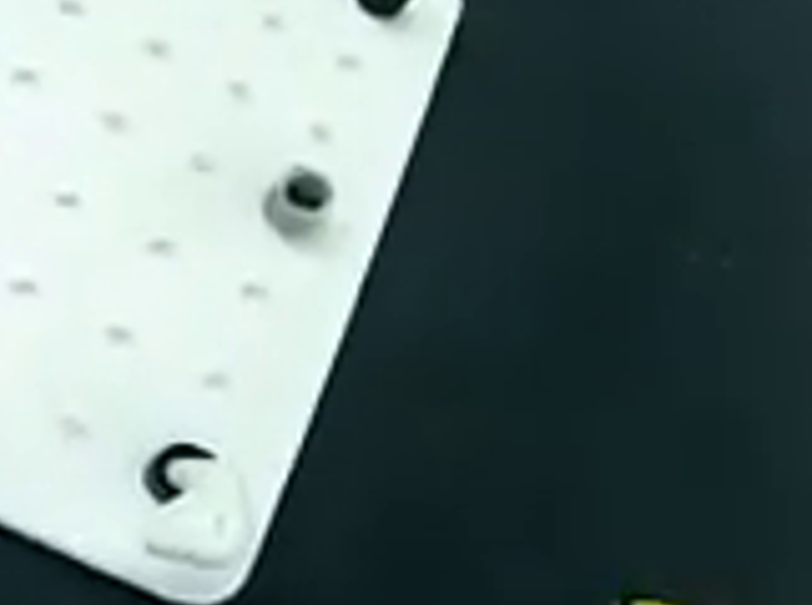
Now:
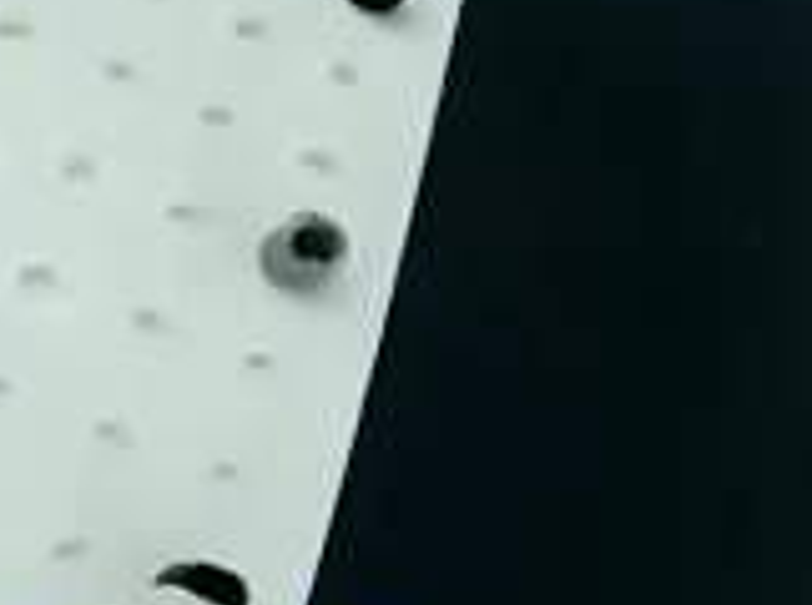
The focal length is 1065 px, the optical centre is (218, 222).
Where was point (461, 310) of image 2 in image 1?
[442, 276]
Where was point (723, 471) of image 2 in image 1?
[686, 451]
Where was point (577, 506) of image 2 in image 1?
[539, 462]
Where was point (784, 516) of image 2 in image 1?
[745, 502]
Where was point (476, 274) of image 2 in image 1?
[458, 247]
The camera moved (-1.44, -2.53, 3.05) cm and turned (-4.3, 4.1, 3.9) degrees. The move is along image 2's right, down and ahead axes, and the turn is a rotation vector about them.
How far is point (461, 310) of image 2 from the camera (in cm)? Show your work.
Same point in image 1: (442, 276)
Lens distortion: small
Corrected for the turn = (442, 276) rotated by (4.3, -4.1, -3.9) degrees = (364, 183)
Parallax in y = 183 − 310 = -127 px
Pixels from centre = 183 − 222 = -39 px
Depth = (focal length × move down − pixels from centre × move ahead) ÷ parallax = (1065 × (-2.53) − (-39) × 3.05) ÷ (-127) = (-2694.45 − (-118.95)) ÷ (-127) = -2575.5 ÷ (-127) = 20.3 cm
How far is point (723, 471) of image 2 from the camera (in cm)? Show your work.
Same point in image 1: (686, 451)
Lens distortion: too large to triangulate
Depth by eye ≈ 21.2 cm
